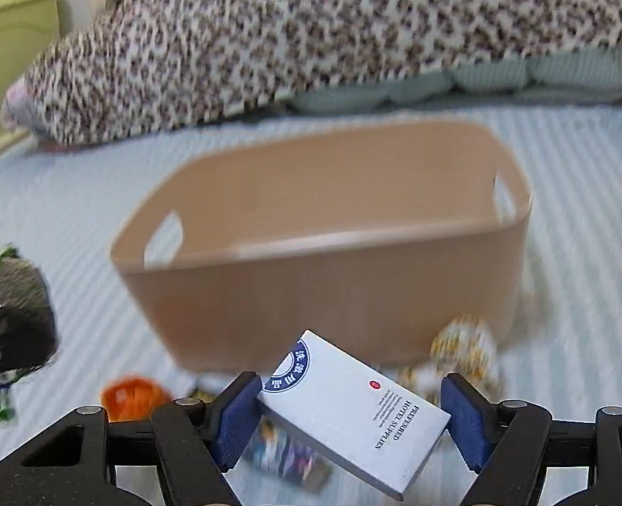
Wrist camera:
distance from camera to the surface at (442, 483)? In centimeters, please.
23.4
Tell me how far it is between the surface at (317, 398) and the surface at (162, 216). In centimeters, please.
31.8
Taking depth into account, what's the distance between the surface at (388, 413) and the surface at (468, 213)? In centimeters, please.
33.8
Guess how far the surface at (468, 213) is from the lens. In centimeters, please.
41.6
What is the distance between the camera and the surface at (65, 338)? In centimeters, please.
41.1
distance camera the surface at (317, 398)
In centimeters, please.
11.9
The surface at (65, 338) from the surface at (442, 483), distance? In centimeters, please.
37.7
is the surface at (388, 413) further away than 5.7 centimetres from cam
Yep
